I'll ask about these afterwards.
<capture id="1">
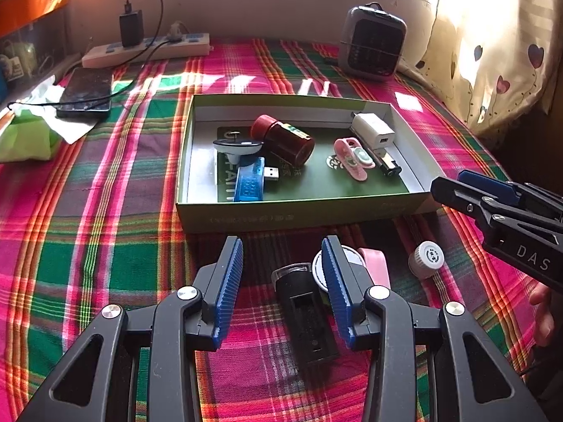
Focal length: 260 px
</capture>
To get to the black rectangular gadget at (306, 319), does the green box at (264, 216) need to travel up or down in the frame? down
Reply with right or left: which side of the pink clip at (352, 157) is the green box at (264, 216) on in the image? left
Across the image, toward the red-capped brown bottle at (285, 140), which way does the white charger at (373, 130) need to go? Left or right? left
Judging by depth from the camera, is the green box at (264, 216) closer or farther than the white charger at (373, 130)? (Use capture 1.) closer
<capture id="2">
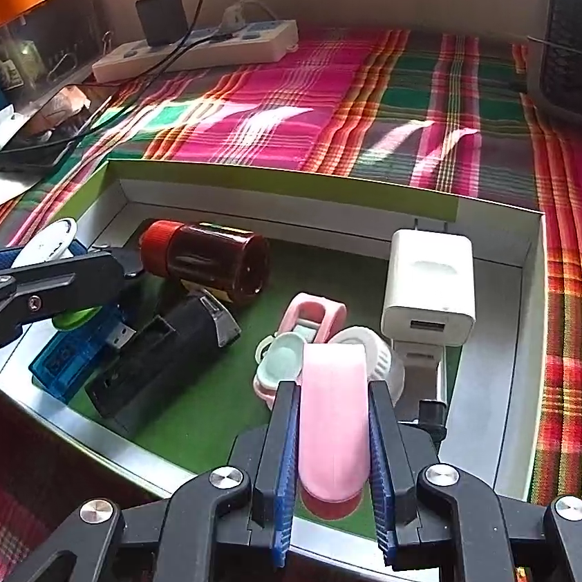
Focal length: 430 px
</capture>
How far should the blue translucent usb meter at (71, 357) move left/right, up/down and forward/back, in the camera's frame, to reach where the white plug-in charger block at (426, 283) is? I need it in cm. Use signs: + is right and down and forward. 15.1, -3.3, -1.8
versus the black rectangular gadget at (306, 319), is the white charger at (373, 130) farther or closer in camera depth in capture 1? farther
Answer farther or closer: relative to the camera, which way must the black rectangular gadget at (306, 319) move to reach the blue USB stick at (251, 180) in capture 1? farther
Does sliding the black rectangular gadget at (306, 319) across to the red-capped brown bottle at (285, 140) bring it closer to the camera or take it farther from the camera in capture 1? farther
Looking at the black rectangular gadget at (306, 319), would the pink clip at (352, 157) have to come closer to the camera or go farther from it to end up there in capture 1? closer
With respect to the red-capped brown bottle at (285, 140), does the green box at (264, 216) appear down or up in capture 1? down
